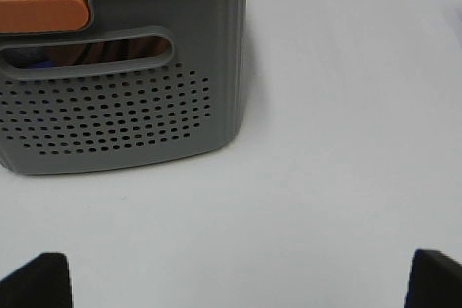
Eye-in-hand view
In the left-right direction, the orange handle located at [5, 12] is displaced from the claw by 13.8 cm to the left.
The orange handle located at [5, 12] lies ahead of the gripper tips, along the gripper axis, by 20.9 cm.
